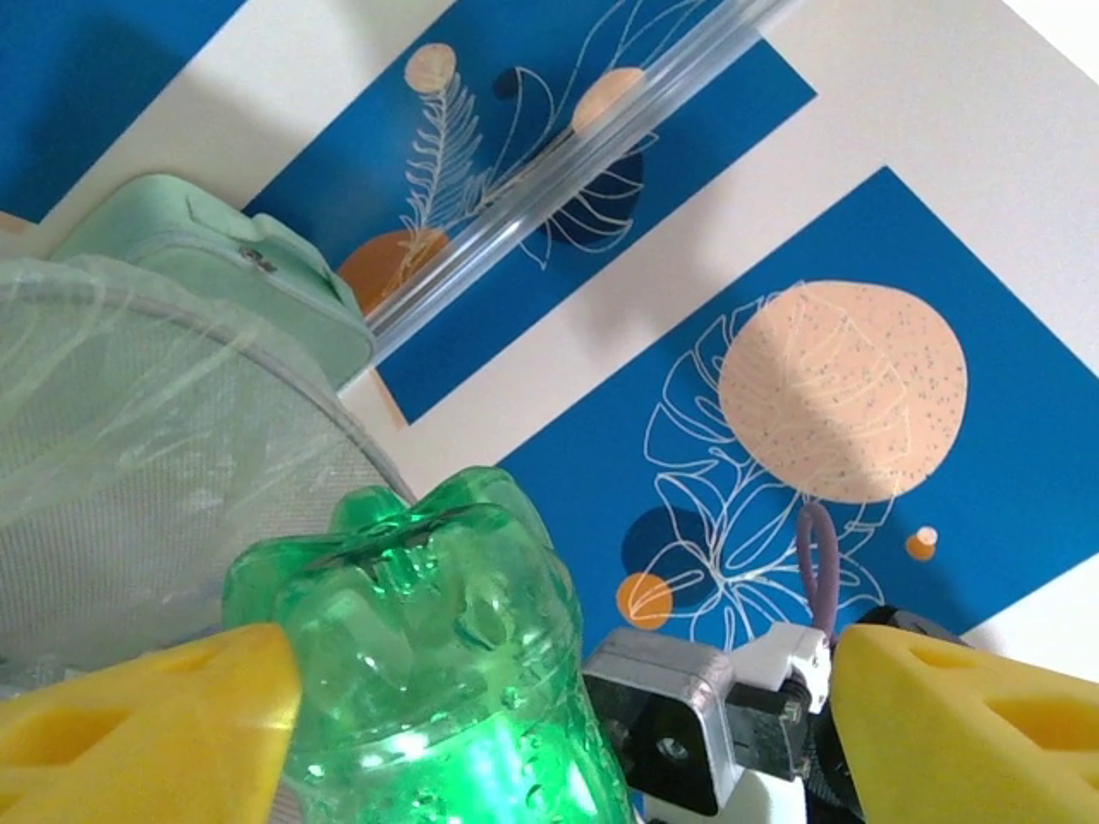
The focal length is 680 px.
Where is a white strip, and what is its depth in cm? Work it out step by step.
Position in the image: (284, 67)
Edges: (185, 68), (282, 168)
Span in pixels = sqrt((282 - 185)^2 + (168 - 68)^2) = 139 px
Actual span: about 11.6 cm
Depth = focal length * actual span / span in pixels = 680 * 11.6 / 139 = 56.7 cm
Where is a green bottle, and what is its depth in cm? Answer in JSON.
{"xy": [430, 617], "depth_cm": 10.1}
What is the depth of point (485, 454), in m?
0.824
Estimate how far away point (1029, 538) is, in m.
0.623
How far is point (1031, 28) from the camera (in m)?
0.675
